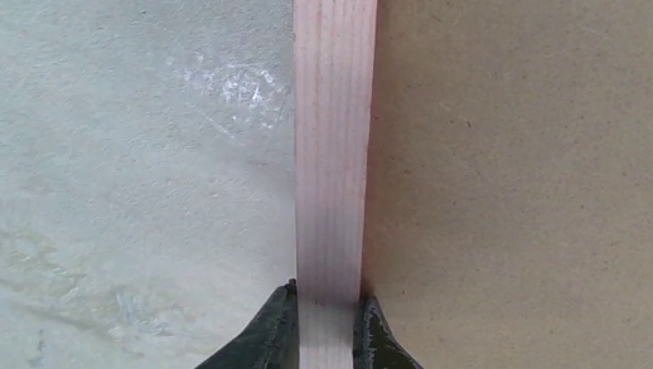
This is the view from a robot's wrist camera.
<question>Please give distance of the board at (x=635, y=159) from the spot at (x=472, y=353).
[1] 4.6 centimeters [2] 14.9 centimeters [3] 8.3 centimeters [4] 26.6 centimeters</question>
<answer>[3] 8.3 centimeters</answer>
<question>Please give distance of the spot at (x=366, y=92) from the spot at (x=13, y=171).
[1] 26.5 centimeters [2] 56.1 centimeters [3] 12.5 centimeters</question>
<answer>[3] 12.5 centimeters</answer>
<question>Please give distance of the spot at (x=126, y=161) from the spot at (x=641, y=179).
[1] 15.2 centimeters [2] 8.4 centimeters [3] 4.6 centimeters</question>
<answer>[1] 15.2 centimeters</answer>
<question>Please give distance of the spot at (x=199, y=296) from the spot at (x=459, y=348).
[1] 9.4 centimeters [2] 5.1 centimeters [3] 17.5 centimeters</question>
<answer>[1] 9.4 centimeters</answer>
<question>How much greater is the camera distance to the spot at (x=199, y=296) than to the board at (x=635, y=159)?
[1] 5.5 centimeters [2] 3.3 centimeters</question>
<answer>[1] 5.5 centimeters</answer>
